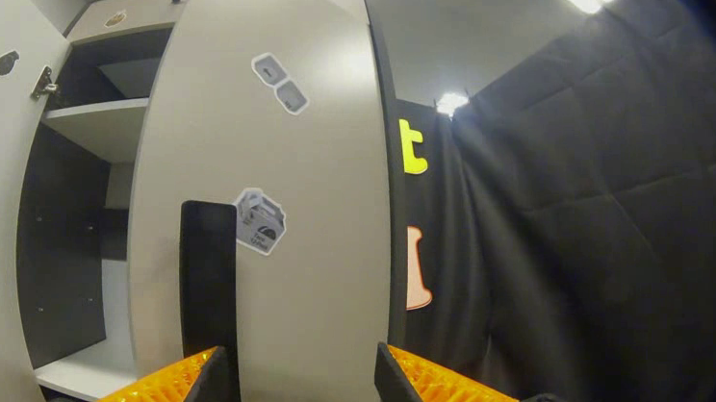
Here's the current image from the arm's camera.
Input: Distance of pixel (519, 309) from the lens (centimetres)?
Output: 87.8
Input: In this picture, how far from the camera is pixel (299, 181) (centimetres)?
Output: 27.3
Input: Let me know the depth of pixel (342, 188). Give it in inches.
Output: 11.8
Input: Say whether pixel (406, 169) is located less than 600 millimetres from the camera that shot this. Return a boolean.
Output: False
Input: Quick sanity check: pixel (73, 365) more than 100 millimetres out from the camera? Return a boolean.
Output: True
